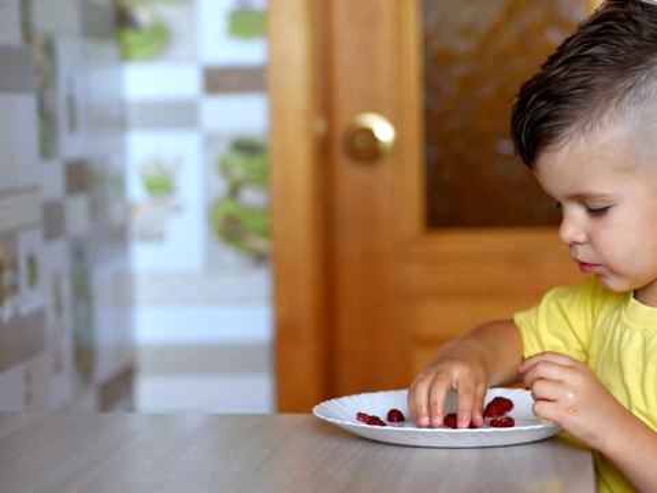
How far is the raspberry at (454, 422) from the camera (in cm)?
134.7
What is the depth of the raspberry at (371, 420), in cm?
132.4
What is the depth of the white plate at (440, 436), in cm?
127.3
